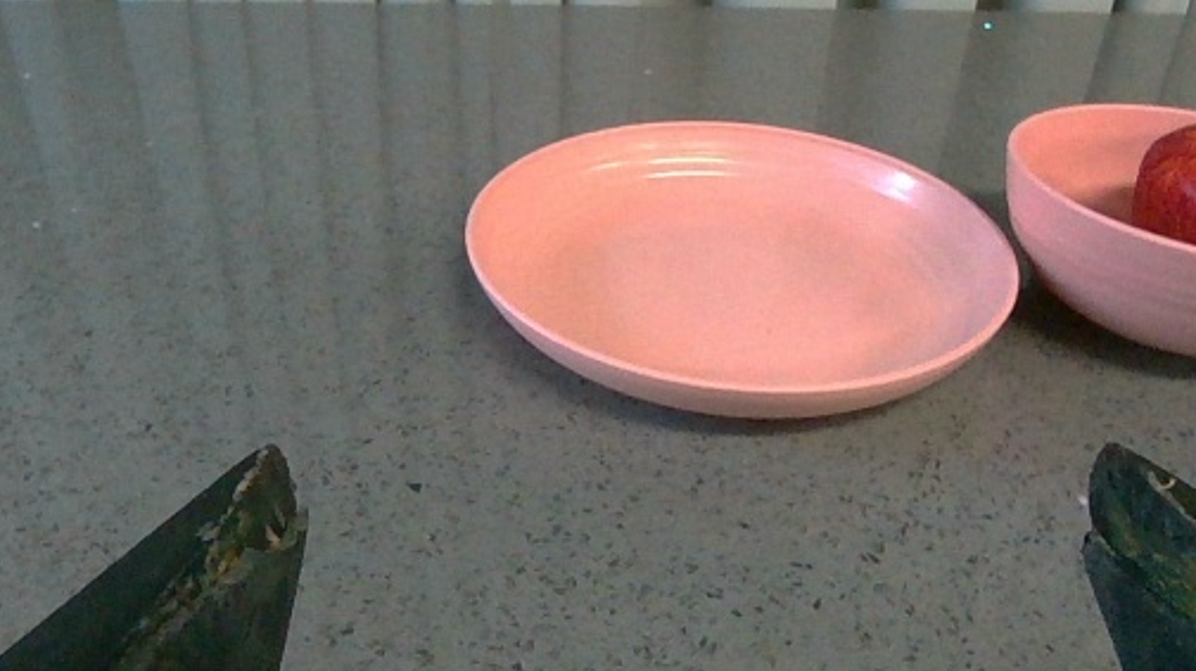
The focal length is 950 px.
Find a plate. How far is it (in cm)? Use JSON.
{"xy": [739, 271], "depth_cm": 36.5}
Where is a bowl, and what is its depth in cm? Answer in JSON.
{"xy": [1161, 280], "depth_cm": 28.8}
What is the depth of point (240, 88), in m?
0.56
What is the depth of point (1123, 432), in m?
0.30
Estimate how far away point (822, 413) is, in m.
0.28
